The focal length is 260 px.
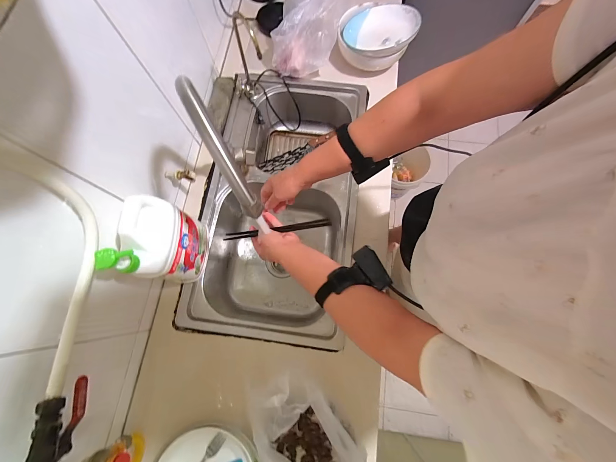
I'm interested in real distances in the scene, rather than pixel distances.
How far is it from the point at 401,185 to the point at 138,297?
43.62 inches

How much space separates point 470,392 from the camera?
0.215m

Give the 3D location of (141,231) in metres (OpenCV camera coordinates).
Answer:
(-0.288, 0.000, 0.451)

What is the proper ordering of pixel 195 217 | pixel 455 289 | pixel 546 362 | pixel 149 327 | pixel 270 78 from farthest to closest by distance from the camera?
pixel 270 78
pixel 195 217
pixel 149 327
pixel 455 289
pixel 546 362

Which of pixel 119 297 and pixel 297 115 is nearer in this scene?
pixel 119 297

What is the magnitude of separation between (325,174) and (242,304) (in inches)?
19.67

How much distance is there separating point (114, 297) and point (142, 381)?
28.2cm

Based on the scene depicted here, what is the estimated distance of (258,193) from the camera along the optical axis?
0.730 meters

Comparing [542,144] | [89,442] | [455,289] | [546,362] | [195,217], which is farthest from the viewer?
[195,217]

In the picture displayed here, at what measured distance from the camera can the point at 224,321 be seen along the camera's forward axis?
620mm

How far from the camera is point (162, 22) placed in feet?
2.045

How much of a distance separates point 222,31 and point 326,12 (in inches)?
12.53

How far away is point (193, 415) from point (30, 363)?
1.322 feet

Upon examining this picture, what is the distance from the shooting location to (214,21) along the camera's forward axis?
2.406ft

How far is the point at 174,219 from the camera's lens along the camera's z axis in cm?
49.6

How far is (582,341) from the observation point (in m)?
0.159

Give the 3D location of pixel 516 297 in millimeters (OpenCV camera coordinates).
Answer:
(171, 54, 213)

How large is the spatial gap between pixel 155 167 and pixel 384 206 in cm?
56.0

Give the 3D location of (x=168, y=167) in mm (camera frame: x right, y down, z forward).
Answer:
(-330, -151, 617)

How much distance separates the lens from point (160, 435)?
59.4 cm

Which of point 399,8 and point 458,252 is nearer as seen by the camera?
point 458,252

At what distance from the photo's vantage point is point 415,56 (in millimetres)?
1307
